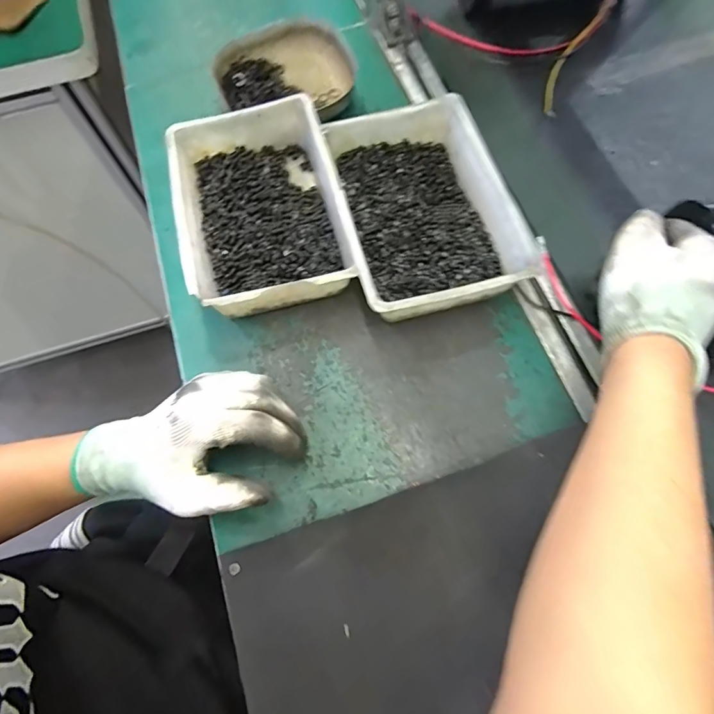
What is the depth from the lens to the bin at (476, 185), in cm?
38.4
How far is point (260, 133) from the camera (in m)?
0.367
